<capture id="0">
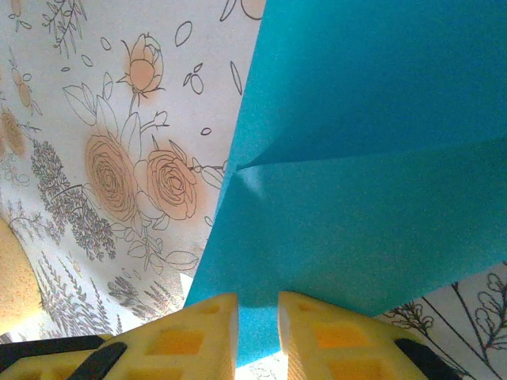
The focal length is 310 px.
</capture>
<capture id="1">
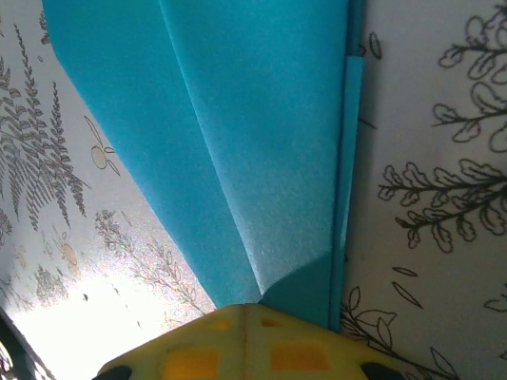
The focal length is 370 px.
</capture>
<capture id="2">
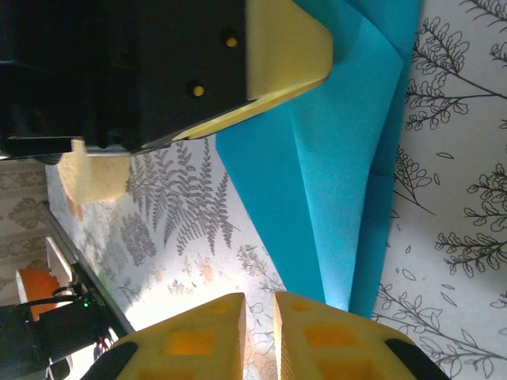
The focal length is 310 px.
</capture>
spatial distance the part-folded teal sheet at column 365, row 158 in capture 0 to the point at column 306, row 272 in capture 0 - 33 mm
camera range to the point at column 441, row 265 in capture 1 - 60 mm
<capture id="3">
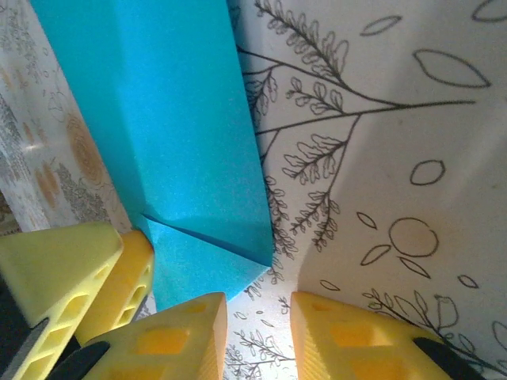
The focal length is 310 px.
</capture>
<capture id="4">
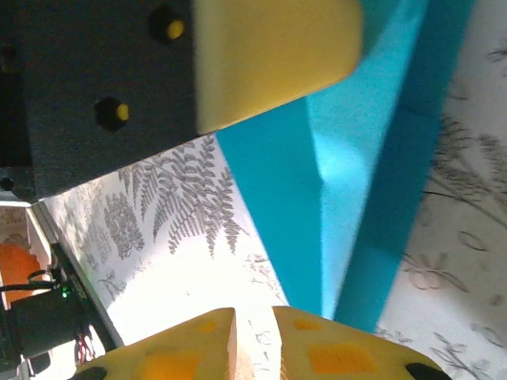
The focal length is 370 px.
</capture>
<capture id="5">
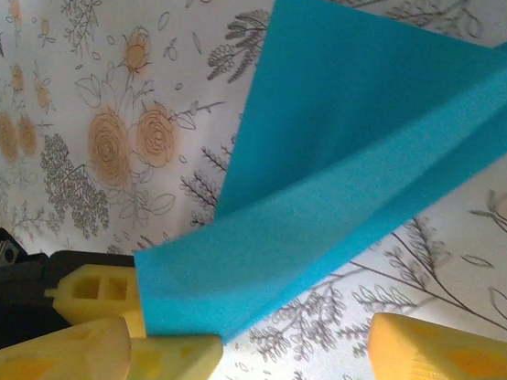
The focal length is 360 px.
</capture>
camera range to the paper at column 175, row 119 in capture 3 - 97 mm
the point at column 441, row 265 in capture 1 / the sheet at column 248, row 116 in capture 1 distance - 43 mm
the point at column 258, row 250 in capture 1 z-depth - 83 mm
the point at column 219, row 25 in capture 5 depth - 129 mm
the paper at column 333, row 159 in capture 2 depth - 124 mm
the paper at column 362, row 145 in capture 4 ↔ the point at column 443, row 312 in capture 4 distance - 50 mm
